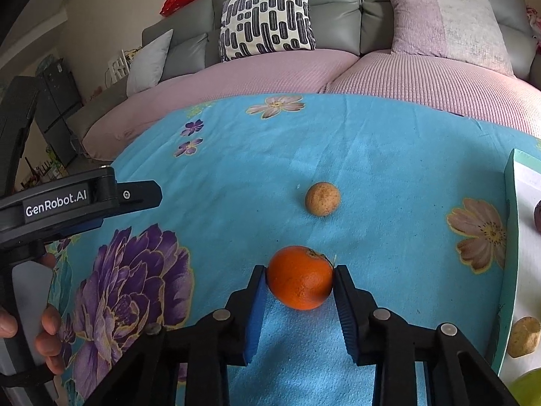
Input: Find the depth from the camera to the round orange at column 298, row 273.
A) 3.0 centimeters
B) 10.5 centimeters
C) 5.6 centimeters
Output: B)
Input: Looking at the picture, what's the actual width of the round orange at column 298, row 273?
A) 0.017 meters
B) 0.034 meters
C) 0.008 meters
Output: B)
